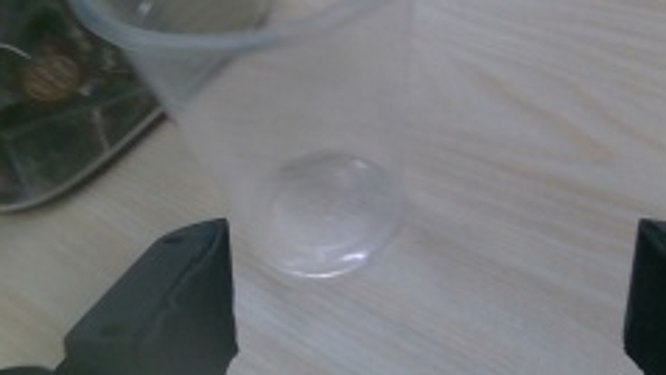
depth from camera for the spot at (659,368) 3.5in
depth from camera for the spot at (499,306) 6.6in
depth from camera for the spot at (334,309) 7.0in
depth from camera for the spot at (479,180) 7.7in
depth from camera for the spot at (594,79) 8.5in
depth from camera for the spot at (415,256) 7.2in
